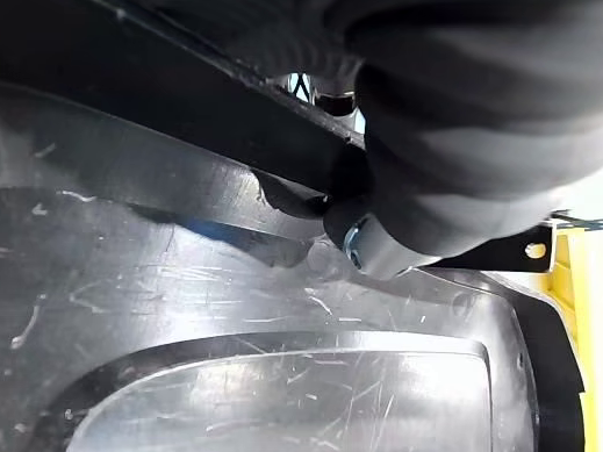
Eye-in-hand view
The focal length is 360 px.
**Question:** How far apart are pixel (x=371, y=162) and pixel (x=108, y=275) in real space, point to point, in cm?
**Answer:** Approximately 7.7 centimetres.

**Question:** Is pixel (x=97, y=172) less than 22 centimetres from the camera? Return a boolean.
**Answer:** True

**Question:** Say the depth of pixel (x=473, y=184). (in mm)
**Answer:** Approximately 68 millimetres.

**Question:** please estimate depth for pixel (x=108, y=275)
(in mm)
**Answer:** Approximately 101 millimetres.

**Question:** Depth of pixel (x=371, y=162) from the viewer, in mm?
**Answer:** Approximately 87 millimetres.

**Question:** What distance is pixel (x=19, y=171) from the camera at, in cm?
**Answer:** Approximately 8.9 centimetres.

